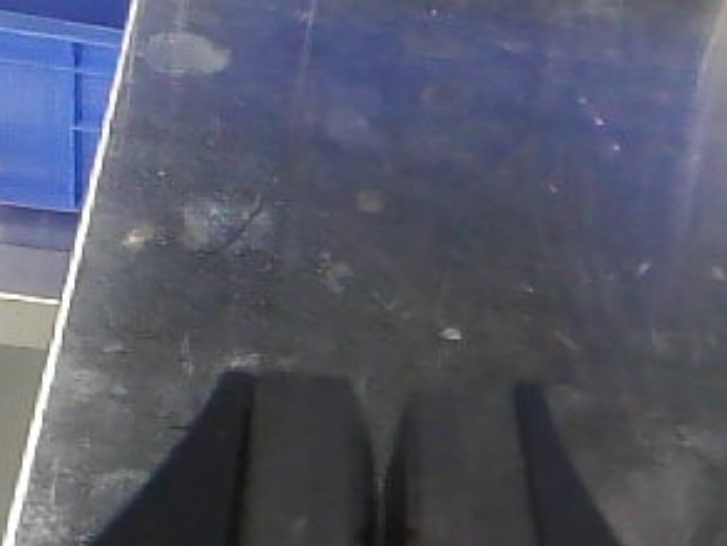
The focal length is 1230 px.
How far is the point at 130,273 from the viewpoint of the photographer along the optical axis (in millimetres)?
302

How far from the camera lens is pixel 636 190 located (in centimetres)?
34.5

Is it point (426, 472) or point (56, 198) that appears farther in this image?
point (56, 198)

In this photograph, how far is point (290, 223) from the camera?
0.318 m

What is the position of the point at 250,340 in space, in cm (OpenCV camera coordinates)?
(-2.7, 1.6, 29.6)

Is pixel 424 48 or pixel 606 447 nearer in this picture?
pixel 606 447

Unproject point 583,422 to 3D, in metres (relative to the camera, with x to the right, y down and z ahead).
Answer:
(0.053, 0.035, 0.297)

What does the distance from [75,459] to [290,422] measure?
0.178 meters

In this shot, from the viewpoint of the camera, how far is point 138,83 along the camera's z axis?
13.32 inches

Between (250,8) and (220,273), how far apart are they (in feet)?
0.321

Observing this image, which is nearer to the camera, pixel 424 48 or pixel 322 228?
pixel 322 228

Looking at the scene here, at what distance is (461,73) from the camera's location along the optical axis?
0.363 meters

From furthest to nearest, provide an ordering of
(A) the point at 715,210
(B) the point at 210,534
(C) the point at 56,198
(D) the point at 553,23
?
(C) the point at 56,198 > (D) the point at 553,23 > (A) the point at 715,210 > (B) the point at 210,534

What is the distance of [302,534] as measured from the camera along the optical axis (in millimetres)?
94

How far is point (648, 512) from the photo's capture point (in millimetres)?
285

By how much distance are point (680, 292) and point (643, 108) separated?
6.7 cm

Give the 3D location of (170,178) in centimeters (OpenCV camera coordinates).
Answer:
(-5.0, -2.5, 32.1)

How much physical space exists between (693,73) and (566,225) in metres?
0.081

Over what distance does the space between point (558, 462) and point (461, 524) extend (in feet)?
0.042

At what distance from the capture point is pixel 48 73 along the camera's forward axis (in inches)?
27.14

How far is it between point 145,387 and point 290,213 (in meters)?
0.063

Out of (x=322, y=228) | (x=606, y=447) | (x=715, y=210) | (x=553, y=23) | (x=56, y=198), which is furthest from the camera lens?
(x=56, y=198)

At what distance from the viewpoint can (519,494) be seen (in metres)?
0.099
